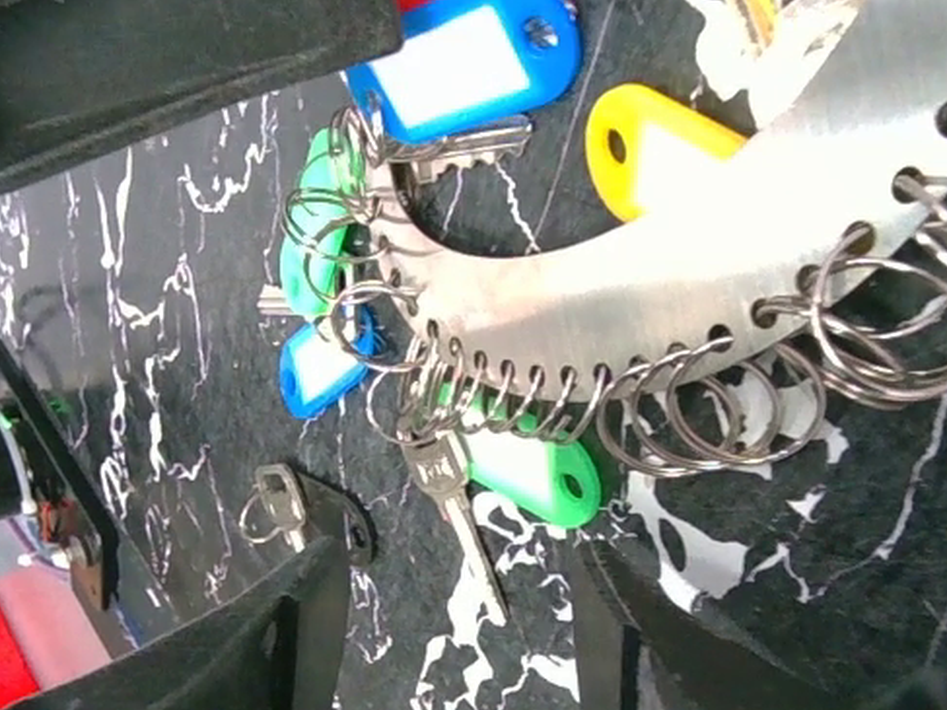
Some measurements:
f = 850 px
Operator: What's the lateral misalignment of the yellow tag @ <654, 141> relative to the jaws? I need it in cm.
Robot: Right 3.2 centimeters
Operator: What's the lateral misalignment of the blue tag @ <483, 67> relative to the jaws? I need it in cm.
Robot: Right 0.6 centimeters
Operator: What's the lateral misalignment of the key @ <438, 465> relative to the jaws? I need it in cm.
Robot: Left 0.6 centimeters
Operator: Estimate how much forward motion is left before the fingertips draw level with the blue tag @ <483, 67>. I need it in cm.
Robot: Roughly 6.1 centimeters
